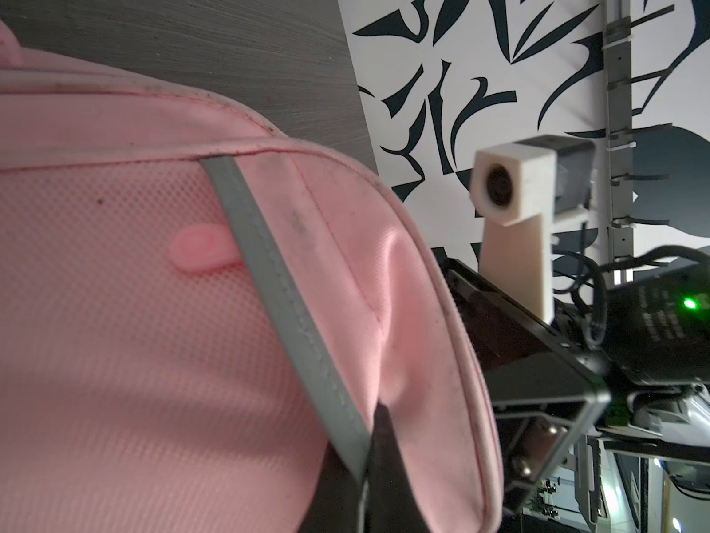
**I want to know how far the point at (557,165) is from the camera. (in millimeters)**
126 mm

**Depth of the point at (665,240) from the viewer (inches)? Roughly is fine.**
22 in

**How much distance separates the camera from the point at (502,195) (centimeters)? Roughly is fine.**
14 cm

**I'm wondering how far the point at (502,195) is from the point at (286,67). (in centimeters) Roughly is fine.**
41 cm

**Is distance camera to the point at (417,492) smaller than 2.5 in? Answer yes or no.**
no

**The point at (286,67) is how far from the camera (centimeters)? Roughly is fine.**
42 cm

